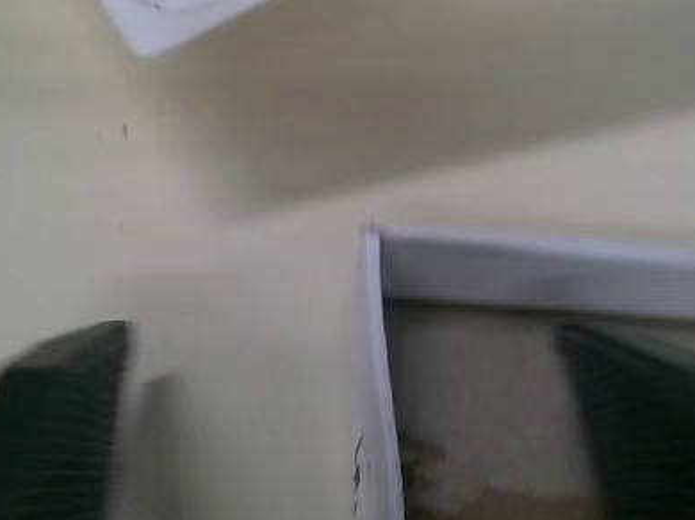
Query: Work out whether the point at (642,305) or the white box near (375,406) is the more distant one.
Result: The point at (642,305).
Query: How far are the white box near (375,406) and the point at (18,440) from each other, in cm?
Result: ~4.6 cm.
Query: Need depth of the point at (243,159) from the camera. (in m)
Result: ~0.124 m.
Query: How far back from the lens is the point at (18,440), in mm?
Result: ~63 mm.
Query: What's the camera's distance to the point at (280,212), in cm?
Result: ~12.0 cm.
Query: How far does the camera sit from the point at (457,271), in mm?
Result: ~109 mm.
